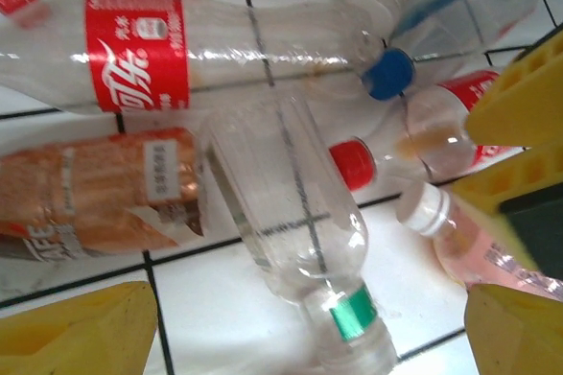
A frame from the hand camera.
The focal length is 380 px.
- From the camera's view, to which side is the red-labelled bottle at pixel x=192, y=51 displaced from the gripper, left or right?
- left
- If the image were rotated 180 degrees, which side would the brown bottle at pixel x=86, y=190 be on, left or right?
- right
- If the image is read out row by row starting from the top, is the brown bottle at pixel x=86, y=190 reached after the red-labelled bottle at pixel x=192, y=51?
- yes
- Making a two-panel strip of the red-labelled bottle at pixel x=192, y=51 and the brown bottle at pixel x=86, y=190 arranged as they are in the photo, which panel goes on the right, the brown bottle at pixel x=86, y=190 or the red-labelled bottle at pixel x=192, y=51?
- the red-labelled bottle
